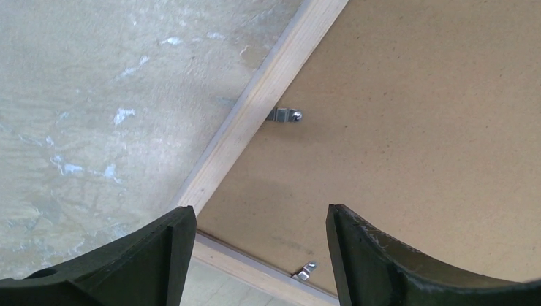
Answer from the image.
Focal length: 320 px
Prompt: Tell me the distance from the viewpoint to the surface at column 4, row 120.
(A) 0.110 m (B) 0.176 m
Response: (B) 0.176 m

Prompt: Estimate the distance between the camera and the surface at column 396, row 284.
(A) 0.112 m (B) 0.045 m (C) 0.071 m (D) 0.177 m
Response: (C) 0.071 m

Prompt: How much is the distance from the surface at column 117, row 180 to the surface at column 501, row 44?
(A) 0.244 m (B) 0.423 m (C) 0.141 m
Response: (A) 0.244 m

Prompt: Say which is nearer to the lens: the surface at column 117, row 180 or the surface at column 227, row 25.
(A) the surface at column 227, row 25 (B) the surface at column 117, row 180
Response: (A) the surface at column 227, row 25

